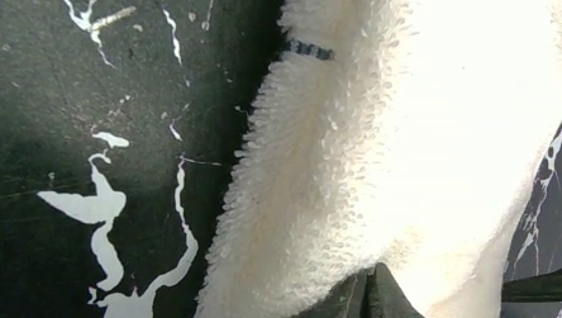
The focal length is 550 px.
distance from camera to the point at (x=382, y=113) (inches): 4.4
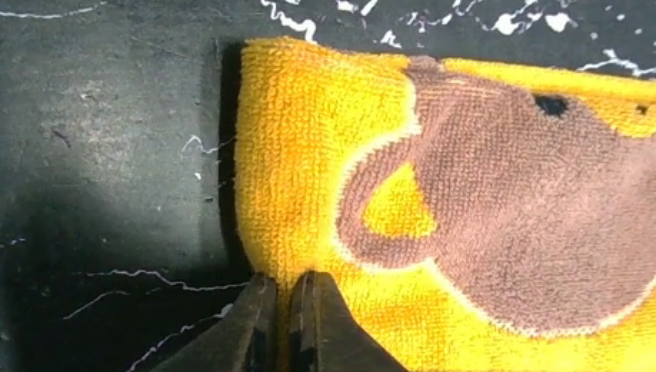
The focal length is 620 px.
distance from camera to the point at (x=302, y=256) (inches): 5.7
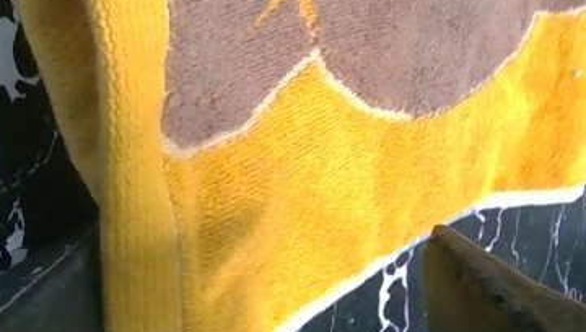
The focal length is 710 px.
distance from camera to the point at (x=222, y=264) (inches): 6.0
